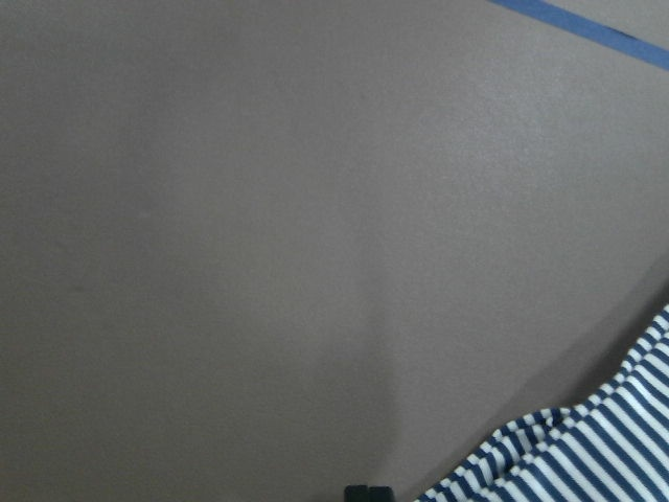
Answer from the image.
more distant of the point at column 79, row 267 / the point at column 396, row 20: The point at column 396, row 20
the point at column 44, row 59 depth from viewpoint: 17.5 cm
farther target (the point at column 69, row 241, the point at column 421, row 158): The point at column 421, row 158
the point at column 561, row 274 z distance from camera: 18.8 cm
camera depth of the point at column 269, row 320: 16.9 cm
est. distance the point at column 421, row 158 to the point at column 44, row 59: 14.3 cm
